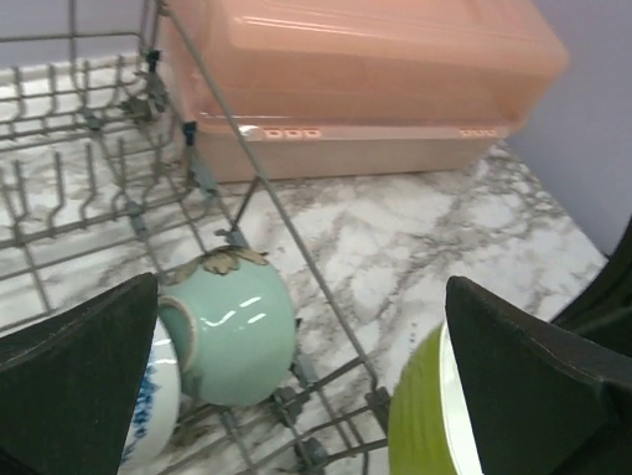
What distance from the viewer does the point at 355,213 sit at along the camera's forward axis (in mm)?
582

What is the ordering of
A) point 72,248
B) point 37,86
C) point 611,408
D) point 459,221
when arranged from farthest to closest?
point 459,221
point 37,86
point 72,248
point 611,408

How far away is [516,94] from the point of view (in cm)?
54.1

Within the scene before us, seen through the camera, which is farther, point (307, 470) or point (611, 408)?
point (307, 470)

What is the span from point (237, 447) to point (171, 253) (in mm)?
186

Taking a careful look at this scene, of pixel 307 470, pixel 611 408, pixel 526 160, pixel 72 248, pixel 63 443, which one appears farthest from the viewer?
pixel 526 160

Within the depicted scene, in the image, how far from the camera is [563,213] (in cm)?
73.8

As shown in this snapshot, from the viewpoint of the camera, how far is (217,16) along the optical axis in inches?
14.46

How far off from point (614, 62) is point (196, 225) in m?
0.592

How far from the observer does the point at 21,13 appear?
454 millimetres

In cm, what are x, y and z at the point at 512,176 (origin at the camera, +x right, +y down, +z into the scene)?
(30.1, -9.3, 73.6)

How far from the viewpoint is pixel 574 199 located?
755mm

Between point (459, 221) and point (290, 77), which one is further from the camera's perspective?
point (459, 221)

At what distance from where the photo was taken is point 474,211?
0.663m

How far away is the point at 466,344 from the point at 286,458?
336mm

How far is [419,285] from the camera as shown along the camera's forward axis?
56.3 centimetres

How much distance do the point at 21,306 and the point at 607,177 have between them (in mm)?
756

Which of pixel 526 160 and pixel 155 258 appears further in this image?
pixel 526 160

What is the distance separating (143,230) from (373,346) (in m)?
0.253

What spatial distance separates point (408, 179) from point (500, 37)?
21.5 centimetres

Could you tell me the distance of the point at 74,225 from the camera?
1.386 feet

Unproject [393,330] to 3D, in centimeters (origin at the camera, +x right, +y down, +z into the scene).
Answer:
(8.3, 9.9, 52.0)

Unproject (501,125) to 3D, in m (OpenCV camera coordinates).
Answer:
(0.223, -0.134, 0.577)
